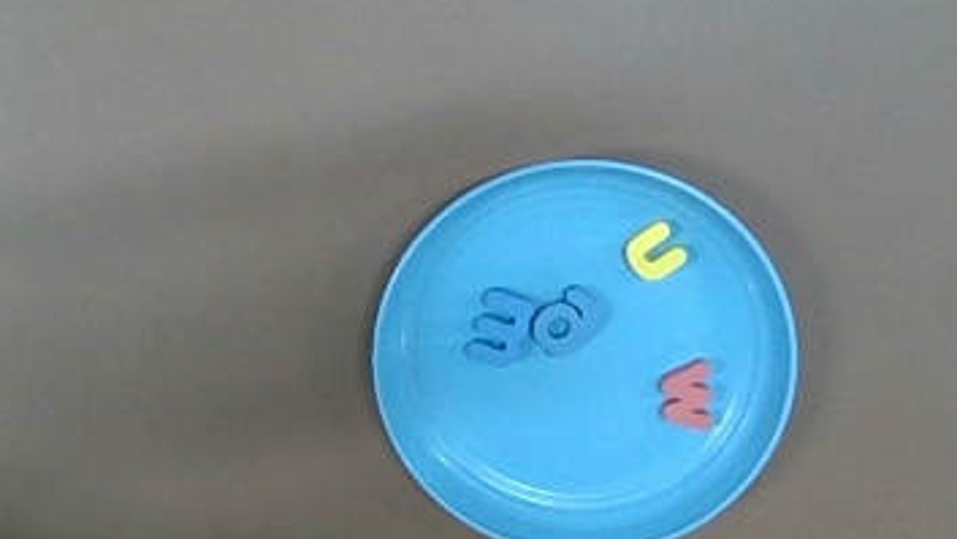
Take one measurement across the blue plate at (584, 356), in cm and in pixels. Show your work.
True size ≈ 19.7 cm
Edge pixels: (375, 358), (795, 358)
Apparent size = 795 - 375 = 420 px
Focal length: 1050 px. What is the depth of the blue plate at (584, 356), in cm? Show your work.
Depth = focal length * true size / apparent size = 1050 * 19.7 / 420 = 49.2 cm
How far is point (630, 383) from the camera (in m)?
0.515
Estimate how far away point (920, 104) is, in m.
0.466
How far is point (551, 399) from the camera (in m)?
0.522
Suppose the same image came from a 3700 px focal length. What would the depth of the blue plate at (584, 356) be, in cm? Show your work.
Depth = focal length * true size / apparent size = 3700 * 19.7 / 420 = 173.5 cm
